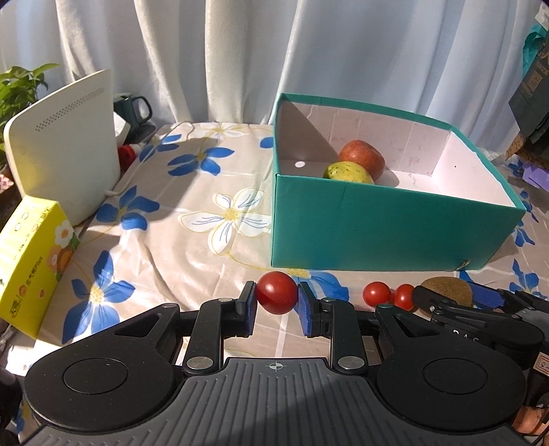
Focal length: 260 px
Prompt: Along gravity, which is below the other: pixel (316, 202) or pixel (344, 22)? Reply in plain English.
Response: It's pixel (316, 202).

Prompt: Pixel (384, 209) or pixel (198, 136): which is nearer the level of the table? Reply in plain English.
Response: It's pixel (198, 136).

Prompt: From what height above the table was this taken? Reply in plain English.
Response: The camera is at 0.210 m.

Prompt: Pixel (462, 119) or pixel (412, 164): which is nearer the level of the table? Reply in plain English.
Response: Pixel (412, 164) is lower.

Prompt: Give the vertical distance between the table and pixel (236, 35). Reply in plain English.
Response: Its height is 0.181 m.

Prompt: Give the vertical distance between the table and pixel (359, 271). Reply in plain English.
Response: It's 0.000 m up.

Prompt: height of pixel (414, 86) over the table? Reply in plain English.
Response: It's 0.120 m up.

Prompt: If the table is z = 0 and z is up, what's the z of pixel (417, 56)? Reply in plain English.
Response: Its height is 0.188 m.

